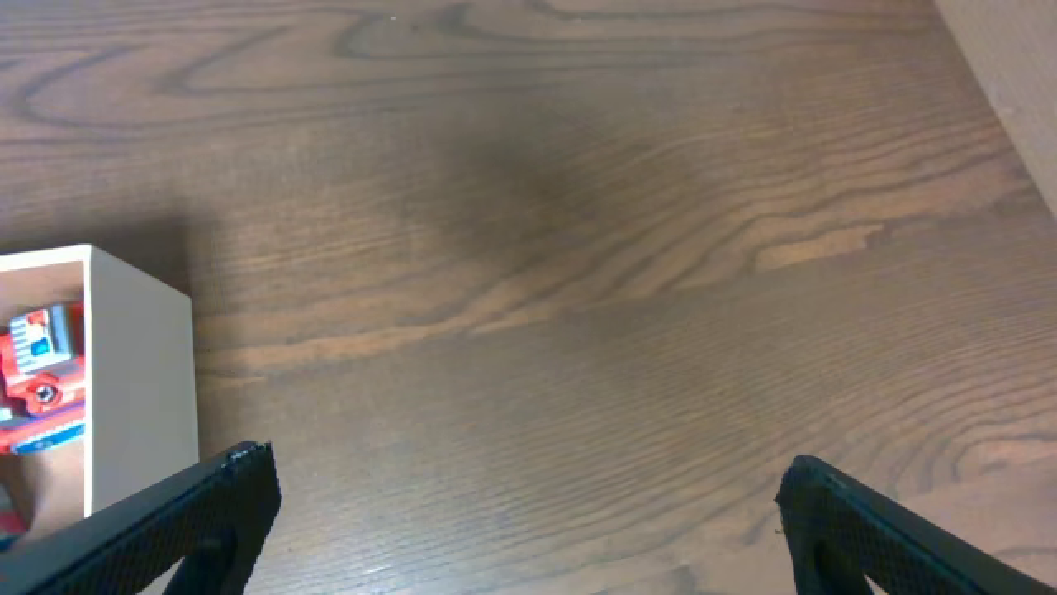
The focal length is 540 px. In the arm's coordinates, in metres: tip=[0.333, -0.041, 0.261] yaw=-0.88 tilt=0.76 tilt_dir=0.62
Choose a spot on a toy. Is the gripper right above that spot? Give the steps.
Toy: pixel (42, 344)
Spot straight below the gripper: (496, 483)
Offset right in the image ≈ -0.235 m
Offset up in the image ≈ 0.064 m
Image right, in the arm's axes = (cos(yaw), sin(yaw)) = (cos(-0.88), sin(-0.88)) = (0.637, -0.771)
Image up, in the arm's axes = (-sin(yaw), cos(yaw)) = (0.771, 0.637)
Move = offset right × image right + offset up × image up = -0.235 × (0.637, -0.771) + 0.064 × (0.771, 0.637) = (-0.100, 0.222) m
New position = tip + move = (0.333, -0.041) + (-0.100, 0.222) = (0.233, 0.181) m
Distance to move = √((-0.100)² + 0.222²) = 0.243 m
Lined up (within 0.02 m)? 0.243 ≥ 0.02, so no
